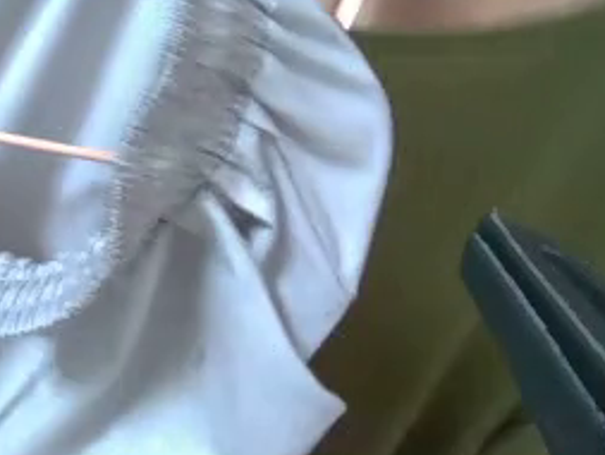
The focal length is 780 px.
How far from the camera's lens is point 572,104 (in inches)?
19.94

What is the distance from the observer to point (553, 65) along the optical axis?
19.38 inches

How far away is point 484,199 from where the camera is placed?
1.739ft

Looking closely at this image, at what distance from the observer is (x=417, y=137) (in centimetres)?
49.6

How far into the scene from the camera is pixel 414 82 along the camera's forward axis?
0.480 m

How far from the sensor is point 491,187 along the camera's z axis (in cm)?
52.8
